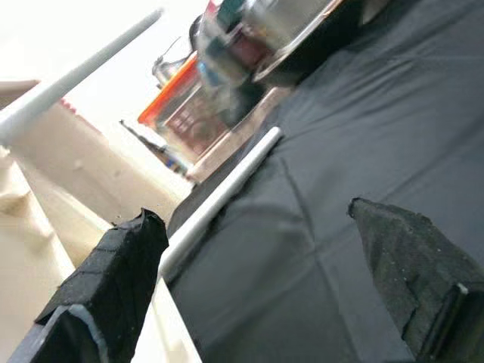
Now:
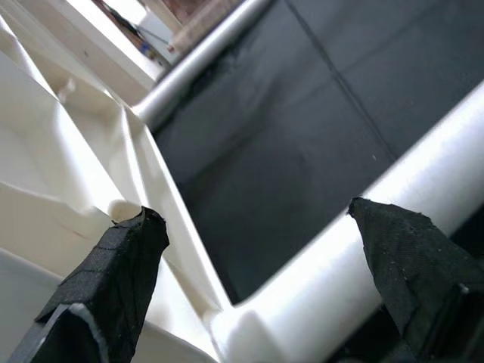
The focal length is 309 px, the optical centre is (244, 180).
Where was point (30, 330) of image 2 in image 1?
on the gripper
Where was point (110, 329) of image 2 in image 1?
on the gripper
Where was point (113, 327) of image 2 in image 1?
on the gripper
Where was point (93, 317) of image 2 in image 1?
on the gripper
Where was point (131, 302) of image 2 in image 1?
on the gripper
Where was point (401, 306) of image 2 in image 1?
on the gripper
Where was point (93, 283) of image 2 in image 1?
on the gripper
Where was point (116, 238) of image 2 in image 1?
on the gripper
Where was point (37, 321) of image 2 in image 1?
on the gripper
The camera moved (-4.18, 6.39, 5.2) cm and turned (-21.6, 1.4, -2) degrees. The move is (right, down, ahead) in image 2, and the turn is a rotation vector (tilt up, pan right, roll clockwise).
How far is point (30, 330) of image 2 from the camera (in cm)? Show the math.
Same point in image 1: it moves with the camera, so can't triangulate
Depth: about 5.9 cm
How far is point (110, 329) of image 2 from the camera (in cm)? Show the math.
Same point in image 1: it moves with the camera, so can't triangulate
Depth: about 6.9 cm
